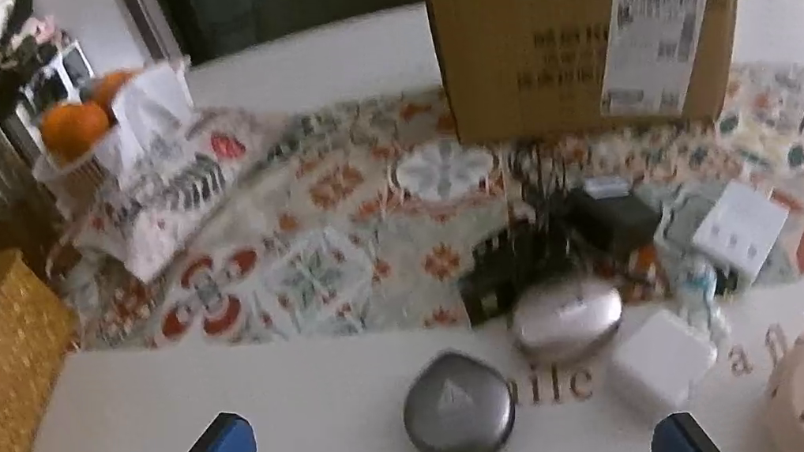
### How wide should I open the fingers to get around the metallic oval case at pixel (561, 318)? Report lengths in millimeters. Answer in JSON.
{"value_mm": 61}

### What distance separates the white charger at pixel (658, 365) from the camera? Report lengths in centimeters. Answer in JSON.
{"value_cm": 21.7}

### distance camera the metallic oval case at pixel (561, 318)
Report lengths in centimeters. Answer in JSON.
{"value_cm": 24.4}

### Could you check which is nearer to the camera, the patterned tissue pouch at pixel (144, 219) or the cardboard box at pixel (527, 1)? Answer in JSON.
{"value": "cardboard box"}

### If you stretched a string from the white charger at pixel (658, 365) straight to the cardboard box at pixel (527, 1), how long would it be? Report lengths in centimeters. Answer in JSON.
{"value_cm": 24.5}

